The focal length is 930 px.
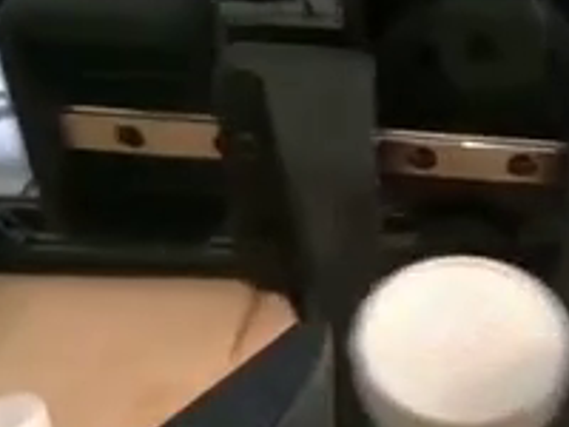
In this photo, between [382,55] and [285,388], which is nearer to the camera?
[285,388]

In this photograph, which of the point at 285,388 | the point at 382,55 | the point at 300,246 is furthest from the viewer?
the point at 382,55

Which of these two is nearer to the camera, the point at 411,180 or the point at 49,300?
the point at 411,180

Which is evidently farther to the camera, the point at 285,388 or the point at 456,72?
the point at 456,72

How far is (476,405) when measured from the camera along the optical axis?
0.11 m

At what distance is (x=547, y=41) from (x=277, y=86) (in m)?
0.05

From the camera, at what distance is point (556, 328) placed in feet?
0.39

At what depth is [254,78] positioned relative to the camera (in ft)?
0.56

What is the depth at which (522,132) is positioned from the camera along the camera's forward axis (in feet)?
0.58

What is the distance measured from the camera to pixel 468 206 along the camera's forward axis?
184 mm

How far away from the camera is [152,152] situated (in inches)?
7.88

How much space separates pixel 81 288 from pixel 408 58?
1.521 feet

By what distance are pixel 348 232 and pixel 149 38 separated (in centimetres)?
5.9

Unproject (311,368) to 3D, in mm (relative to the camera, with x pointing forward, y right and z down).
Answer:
(91, 3, 15)

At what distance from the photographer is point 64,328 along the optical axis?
22.65 inches

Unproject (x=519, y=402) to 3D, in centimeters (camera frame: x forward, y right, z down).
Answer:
(11.2, 2.9, 2.3)

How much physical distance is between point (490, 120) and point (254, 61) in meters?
0.05

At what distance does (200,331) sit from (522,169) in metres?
0.41

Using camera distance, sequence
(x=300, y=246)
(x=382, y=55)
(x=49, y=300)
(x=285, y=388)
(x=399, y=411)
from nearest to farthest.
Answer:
(x=285, y=388), (x=399, y=411), (x=300, y=246), (x=382, y=55), (x=49, y=300)

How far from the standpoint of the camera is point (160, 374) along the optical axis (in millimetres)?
531

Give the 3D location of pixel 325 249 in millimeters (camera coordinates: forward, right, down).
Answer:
(156, 7, 6)

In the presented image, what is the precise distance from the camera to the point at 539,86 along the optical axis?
175 mm

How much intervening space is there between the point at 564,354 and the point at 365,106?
6.6cm
